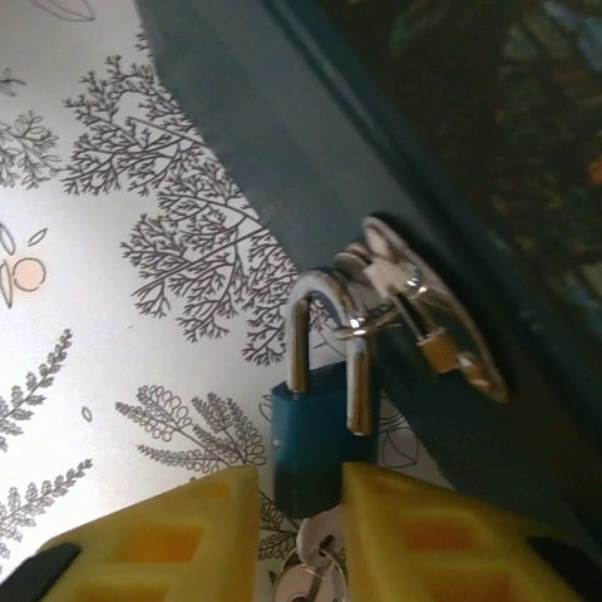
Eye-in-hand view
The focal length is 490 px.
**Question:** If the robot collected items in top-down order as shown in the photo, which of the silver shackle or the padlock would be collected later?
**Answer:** the padlock

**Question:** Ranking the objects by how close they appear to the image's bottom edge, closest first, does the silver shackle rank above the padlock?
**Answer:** no

